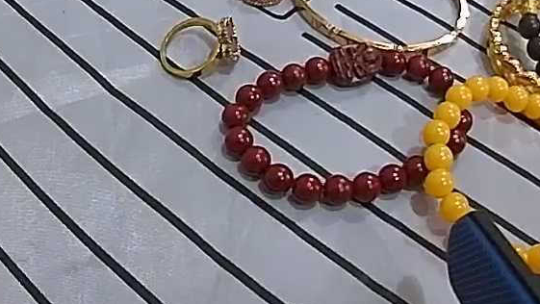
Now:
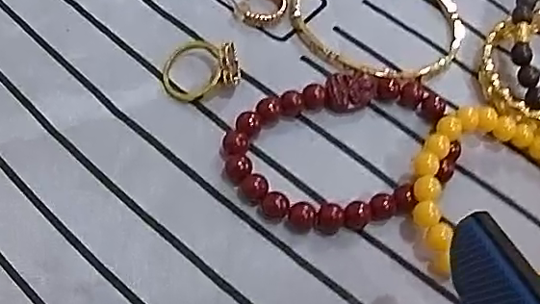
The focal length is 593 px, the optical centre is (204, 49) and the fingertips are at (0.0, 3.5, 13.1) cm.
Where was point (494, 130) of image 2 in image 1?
[505, 100]
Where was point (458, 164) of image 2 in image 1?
[470, 136]
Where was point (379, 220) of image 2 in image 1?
[389, 193]
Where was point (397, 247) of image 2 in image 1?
[408, 221]
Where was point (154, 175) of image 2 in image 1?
[152, 153]
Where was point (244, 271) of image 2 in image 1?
[246, 249]
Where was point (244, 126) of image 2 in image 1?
[244, 100]
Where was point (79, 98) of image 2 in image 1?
[75, 78]
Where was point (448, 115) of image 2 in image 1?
[456, 85]
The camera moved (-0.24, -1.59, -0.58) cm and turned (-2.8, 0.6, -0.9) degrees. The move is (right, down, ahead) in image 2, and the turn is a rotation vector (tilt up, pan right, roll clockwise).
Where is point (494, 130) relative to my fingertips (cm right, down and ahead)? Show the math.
Match in image 1: (505, 100)
Lens distortion: large, but it has little effect on this depth
Without the rotation = (505, 100) rotated by (2.8, -0.6, 0.9) degrees = (496, 75)
Shift in y = 75 − 130 = -55 px
Pixels from centre = 75 − 49 = 26 px
Depth = (focal length × move down − pixels from centre × move ahead) ÷ shift = (593 × (-1.59) − 26 × (-0.58)) ÷ (-55) = (-942.87 − (-15.08)) ÷ (-55) = -927.79 ÷ (-55) = 16.9 cm
Right of the camera ≈ 9.1 cm
Down from the camera ≈ 2.5 cm
Offset = (right, down, depth) − fingertips = (9.1, 2.5, 16.9) − (0.0, 3.5, 13.1) = (9.1, -1.0, 3.8) cm
Is that point where the fingertips would close? no
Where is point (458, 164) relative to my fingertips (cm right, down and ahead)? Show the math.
Match in image 1: (470, 136)
Lens distortion: large, but it has little effect on this depth
Without the rotation = (470, 136) rotated by (2.8, -0.6, 0.9) degrees = (460, 110)
Shift in y = 110 − 164 = -54 px
Pixels from centre = 110 − 49 = 61 px
Depth = (focal length × move down − pixels from centre × move ahead) ÷ shift = (593 × (-1.59) − 61 × (-0.58)) ÷ (-54) = (-942.87 − (-35.38)) ÷ (-54) = -907.49 ÷ (-54) = 16.8 cm
Right of the camera ≈ 7.8 cm
Down from the camera ≈ 3.6 cm
Offset = (right, down, depth) − fingertips = (7.8, 3.6, 16.8) − (0.0, 3.5, 13.1) = (7.8, 0.1, 3.7) cm
Is that point where the fingertips would close? no
